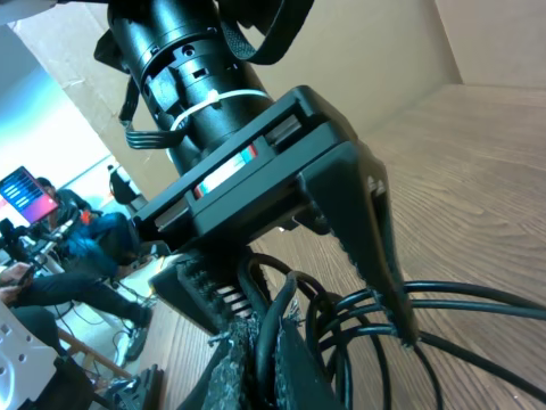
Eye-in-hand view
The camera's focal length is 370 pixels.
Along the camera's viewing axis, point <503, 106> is 63 cm out.
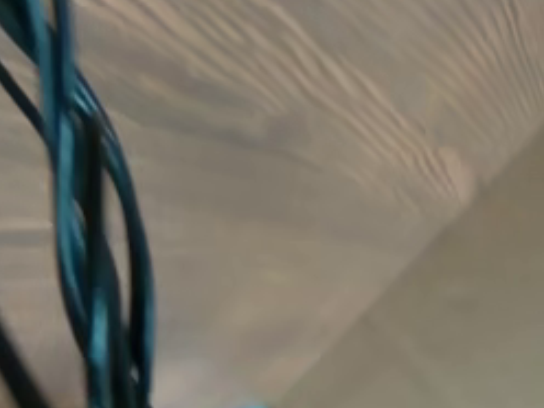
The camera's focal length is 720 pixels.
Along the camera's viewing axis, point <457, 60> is 59 cm out.
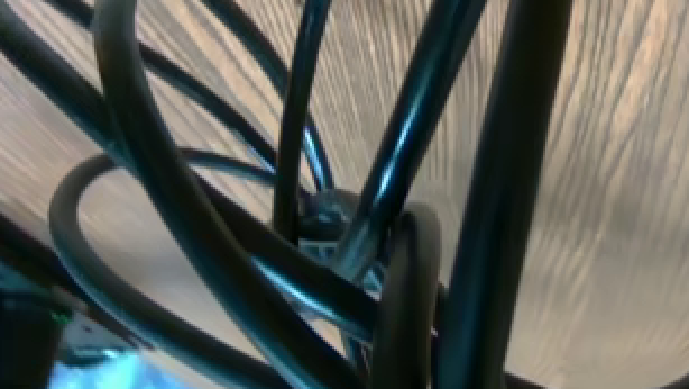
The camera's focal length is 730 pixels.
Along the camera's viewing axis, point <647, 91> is 31 cm out.
